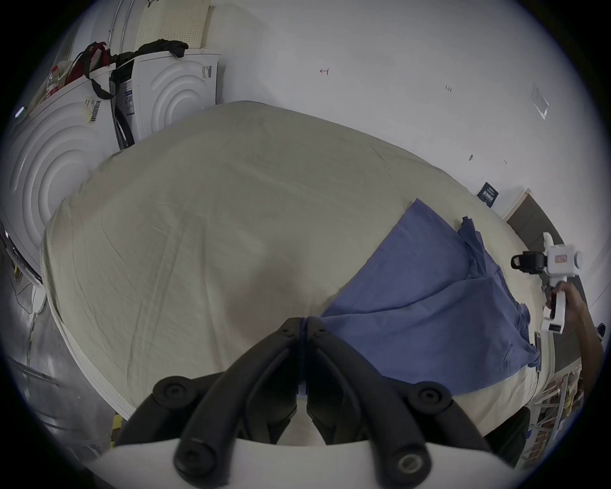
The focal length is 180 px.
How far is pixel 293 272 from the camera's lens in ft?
0.68

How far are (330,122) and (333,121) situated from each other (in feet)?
0.39

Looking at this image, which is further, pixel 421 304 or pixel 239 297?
pixel 421 304

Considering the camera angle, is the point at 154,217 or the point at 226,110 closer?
the point at 154,217

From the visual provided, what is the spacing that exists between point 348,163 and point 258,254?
1.153ft

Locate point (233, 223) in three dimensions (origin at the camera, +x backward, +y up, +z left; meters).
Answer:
(-0.232, 0.029, 0.099)

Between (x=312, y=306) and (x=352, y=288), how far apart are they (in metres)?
0.06

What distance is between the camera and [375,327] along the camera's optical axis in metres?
0.18

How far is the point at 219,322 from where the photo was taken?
15.5cm

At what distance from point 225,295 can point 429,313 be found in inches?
10.41

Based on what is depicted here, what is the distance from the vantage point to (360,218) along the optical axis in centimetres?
29.4

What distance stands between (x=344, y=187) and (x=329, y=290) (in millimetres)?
227

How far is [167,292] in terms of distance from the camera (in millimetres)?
156

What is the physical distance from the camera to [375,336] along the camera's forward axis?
17.4 centimetres

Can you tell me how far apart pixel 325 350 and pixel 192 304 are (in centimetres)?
15.2

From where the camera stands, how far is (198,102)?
25.53 inches

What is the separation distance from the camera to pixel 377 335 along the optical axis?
17.6 cm

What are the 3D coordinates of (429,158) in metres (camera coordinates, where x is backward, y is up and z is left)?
(-0.826, 0.513, -0.734)

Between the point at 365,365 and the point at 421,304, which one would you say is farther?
the point at 421,304

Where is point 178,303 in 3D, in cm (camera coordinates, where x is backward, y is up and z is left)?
(-15.4, -6.2, 13.4)

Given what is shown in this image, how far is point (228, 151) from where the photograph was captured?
1.164 feet

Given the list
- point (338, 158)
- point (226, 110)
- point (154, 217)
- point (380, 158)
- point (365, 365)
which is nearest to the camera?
point (365, 365)

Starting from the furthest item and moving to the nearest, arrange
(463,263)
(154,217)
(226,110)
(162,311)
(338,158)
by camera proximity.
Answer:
(226,110)
(338,158)
(463,263)
(154,217)
(162,311)
